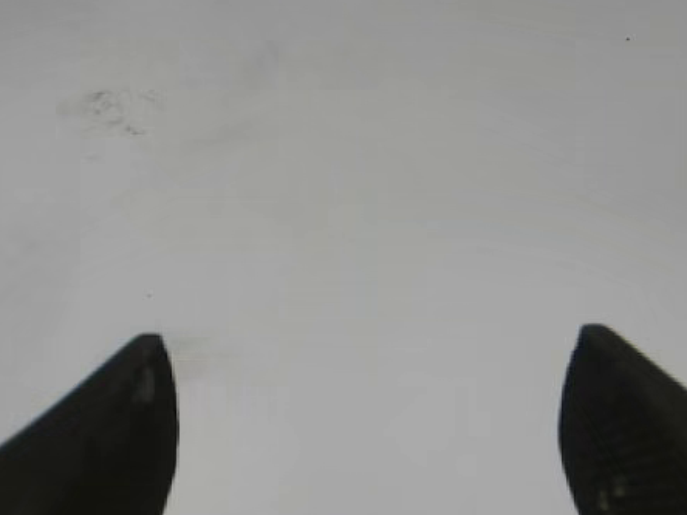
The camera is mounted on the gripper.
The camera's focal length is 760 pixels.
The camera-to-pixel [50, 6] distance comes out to 53.4 centimeters.
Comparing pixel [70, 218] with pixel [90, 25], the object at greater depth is pixel [90, 25].
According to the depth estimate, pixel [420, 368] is 36.1 centimeters from the camera.
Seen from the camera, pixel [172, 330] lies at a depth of 37.9 centimeters.
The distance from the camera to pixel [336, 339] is 37.2 centimeters.
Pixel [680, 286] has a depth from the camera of 38.4 centimeters.
